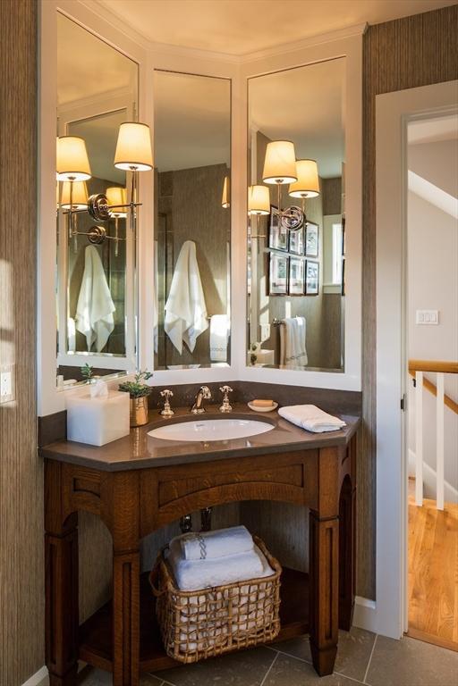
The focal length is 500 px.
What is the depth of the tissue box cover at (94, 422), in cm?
172.4
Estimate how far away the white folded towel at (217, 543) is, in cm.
181.2
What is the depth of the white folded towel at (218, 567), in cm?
174.2
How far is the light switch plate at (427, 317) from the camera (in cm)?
416.0
